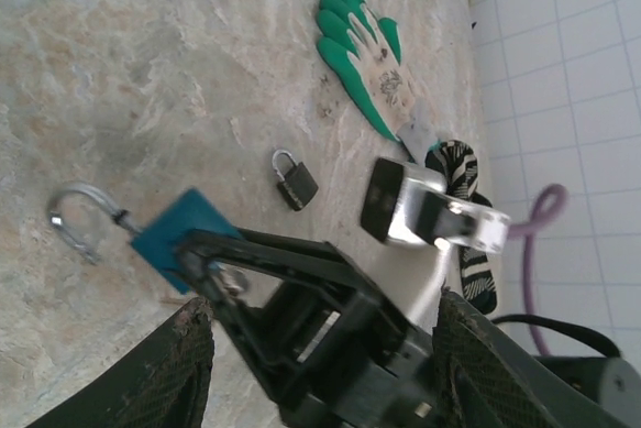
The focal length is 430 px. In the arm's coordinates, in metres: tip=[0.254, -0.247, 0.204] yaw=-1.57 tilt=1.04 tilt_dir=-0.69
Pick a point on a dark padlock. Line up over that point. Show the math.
Dark padlock: at (298, 188)
Going straight down, the gripper lands at: (46, 295)
Gap right in the image ≈ 0.170 m
Gap up in the image ≈ 0.080 m
Image right, in the arm's axes = (cos(yaw), sin(yaw)) = (cos(-1.57), sin(-1.57)) = (0.001, -1.000)
Image up, in the arm's axes = (-sin(yaw), cos(yaw)) = (1.000, 0.001)
Move = gap right × image right + gap up × image up = 0.170 × (0.001, -1.000) + 0.080 × (1.000, 0.001) = (0.080, -0.170) m
Target = tip + move = (0.254, -0.247) + (0.080, -0.170) = (0.334, -0.417) m
Length of the move = √(0.080² + (-0.170)²) = 0.188 m
Lined up before moving (within 0.02 m)? 0.188 ≥ 0.02, so no
